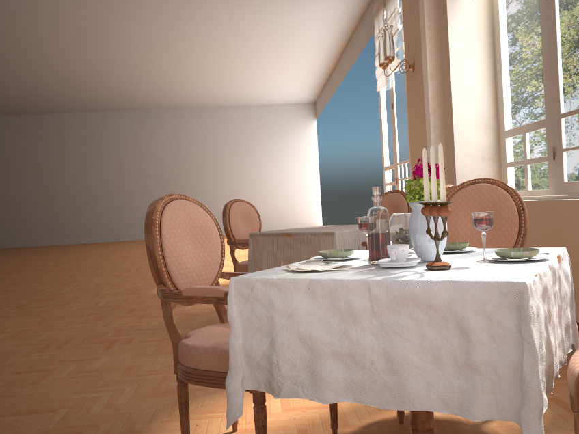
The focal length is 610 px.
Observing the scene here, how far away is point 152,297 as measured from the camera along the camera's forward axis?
243 inches

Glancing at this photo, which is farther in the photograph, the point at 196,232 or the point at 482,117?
the point at 482,117

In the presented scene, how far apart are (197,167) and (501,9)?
1519 cm

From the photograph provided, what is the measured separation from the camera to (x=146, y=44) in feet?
37.7

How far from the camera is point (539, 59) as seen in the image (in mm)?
3847

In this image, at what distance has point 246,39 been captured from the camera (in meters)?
11.5

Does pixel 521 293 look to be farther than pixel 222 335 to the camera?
No

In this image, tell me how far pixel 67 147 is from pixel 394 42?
45.6 ft

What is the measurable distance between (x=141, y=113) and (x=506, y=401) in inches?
732

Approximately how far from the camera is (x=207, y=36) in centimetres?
1113

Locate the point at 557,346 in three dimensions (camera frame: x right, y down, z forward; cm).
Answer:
(73, 35, 162)

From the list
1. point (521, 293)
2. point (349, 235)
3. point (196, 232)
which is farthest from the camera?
point (349, 235)

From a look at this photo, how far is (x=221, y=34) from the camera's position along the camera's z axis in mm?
11042

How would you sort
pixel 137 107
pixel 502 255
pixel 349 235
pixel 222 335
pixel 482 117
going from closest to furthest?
pixel 502 255
pixel 222 335
pixel 349 235
pixel 482 117
pixel 137 107

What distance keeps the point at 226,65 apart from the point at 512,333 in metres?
12.8

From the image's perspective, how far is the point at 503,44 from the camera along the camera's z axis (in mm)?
4390

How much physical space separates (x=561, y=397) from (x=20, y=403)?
8.00 feet

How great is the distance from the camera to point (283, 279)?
1570 millimetres

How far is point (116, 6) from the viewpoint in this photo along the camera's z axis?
927cm

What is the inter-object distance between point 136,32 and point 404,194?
7430 millimetres

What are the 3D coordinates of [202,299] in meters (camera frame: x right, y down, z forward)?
(-0.27, 0.26, 1.91)

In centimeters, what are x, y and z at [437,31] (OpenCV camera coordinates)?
(116, -146, 470)

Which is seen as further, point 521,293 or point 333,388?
point 333,388
